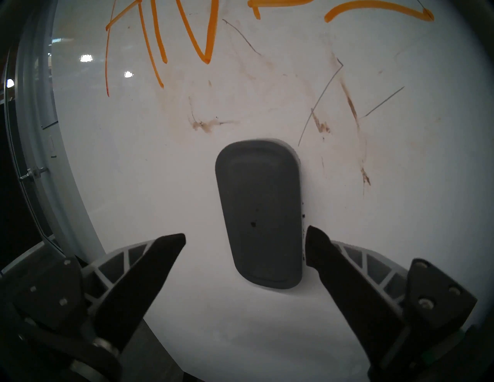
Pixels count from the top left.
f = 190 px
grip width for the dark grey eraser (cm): 5.8
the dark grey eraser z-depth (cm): 13.1
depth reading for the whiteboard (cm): 19.4
